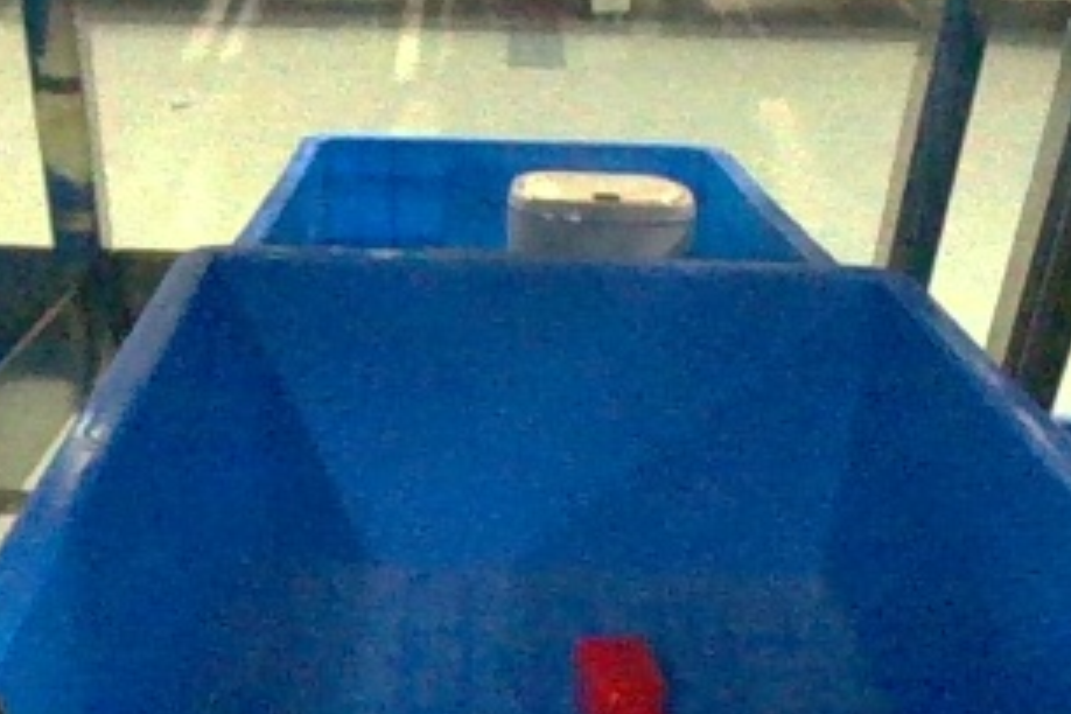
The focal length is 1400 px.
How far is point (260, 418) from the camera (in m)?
0.70
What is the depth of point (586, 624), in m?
0.70
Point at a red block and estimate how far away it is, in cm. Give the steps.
Location: (628, 694)
Edges: (578, 704), (665, 697)
Apparent span = √((665 − 578)² + (704 − 697)²) = 87 px
Actual span ≈ 3.8 cm
Depth = focal length × actual span / apparent span = 1400 × 3.8 / 87 = 61.1 cm
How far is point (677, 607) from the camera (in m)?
0.72
